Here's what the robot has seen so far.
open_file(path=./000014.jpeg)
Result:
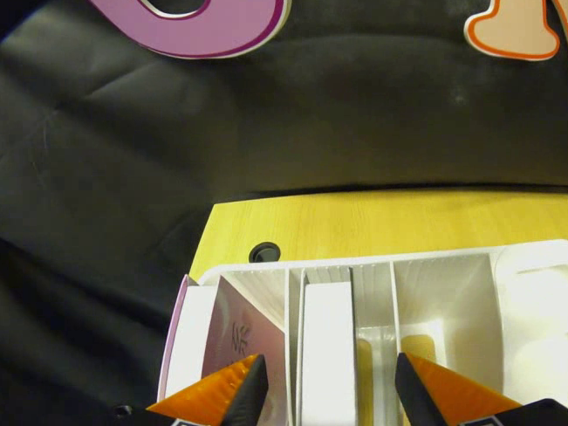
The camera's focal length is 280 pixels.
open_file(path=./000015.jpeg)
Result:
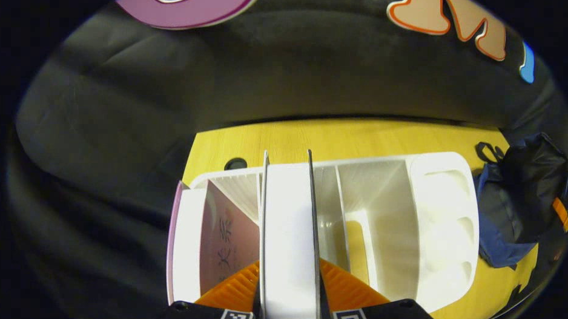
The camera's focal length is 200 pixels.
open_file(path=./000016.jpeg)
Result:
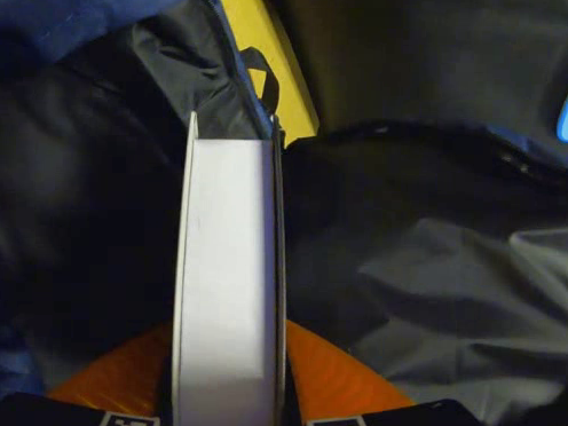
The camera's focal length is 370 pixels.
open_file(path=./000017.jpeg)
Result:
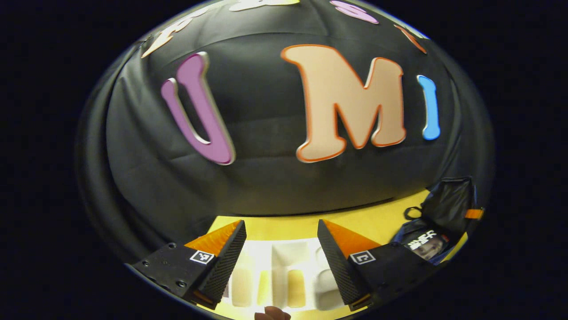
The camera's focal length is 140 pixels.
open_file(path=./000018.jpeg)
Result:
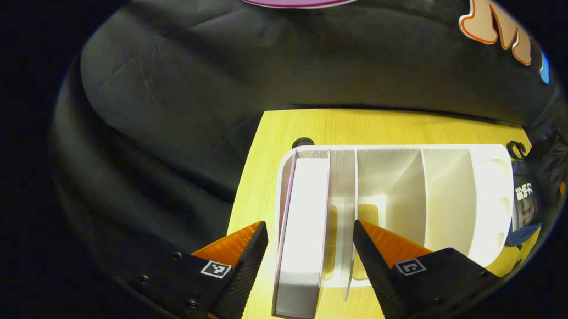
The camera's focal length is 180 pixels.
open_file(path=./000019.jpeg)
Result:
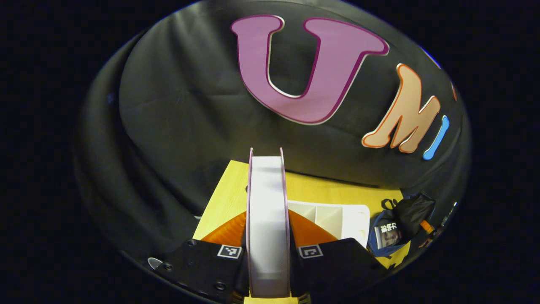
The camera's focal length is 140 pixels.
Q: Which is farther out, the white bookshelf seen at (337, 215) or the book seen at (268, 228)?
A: The white bookshelf is deeper.
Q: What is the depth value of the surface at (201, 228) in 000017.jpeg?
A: 19.6 inches or so.
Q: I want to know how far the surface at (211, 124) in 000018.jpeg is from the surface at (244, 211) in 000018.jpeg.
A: ~10.6 inches
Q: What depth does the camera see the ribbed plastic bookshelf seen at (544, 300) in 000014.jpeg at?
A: About 5.6 inches from the camera.
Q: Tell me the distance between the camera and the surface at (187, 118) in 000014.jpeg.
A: Roughly 13.7 inches from the viewpoint.
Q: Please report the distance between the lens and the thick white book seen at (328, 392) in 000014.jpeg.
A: Depth: 4.3 inches.
